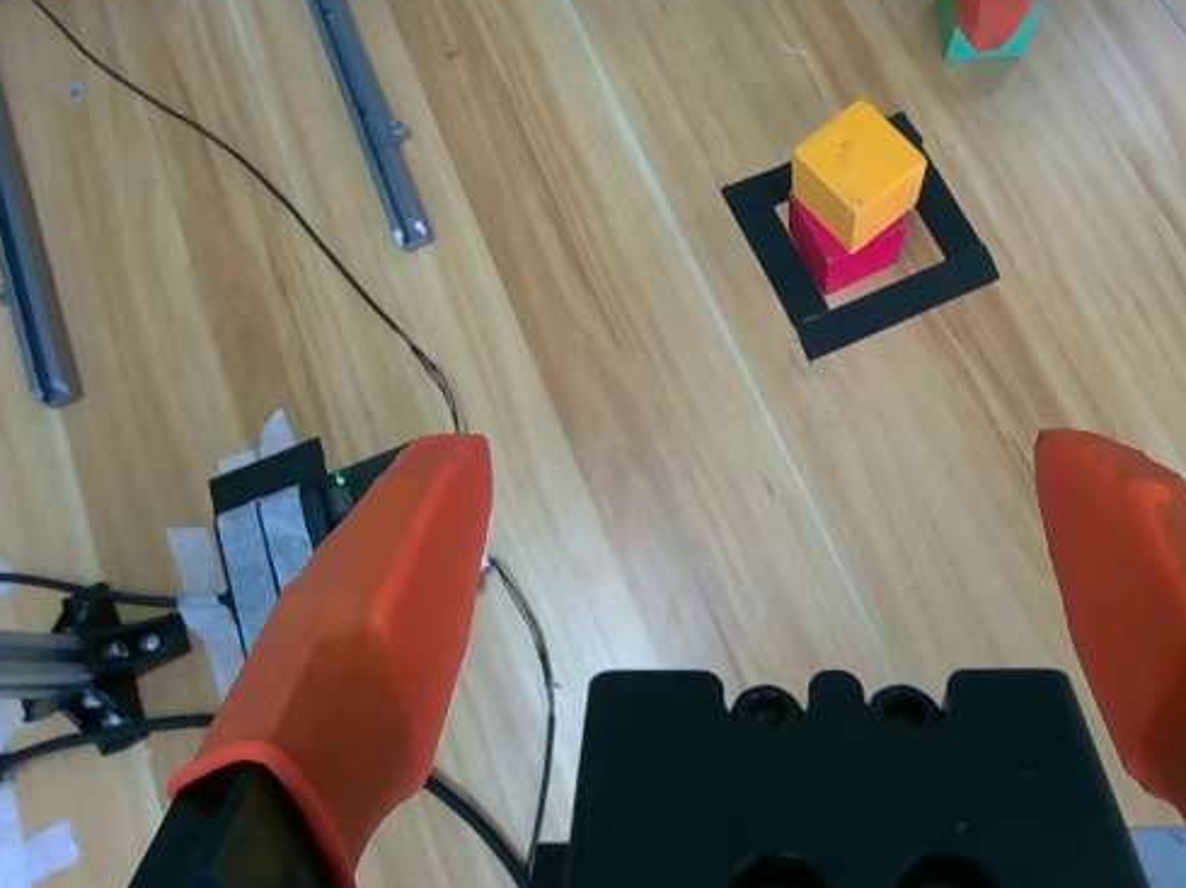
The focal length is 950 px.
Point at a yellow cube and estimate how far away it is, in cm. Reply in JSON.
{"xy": [860, 173], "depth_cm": 38.9}
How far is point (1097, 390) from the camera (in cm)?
44.0
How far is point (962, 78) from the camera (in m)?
0.489
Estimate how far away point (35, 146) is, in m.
0.504
